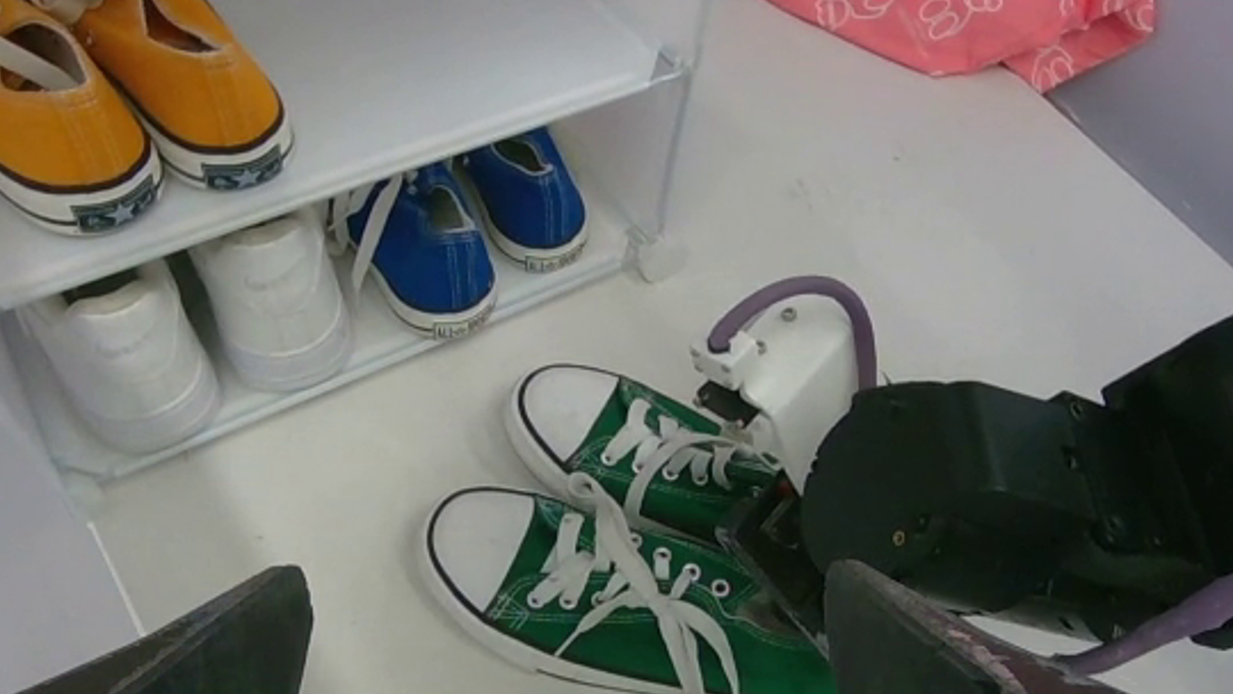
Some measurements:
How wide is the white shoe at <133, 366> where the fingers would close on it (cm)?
I'd say 7.2 centimetres.
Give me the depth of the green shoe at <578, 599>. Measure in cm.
Around 46.7 centimetres.
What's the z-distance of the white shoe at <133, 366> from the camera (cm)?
I'd say 45.3 centimetres.
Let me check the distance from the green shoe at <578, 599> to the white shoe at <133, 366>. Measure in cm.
Around 25.8 centimetres.
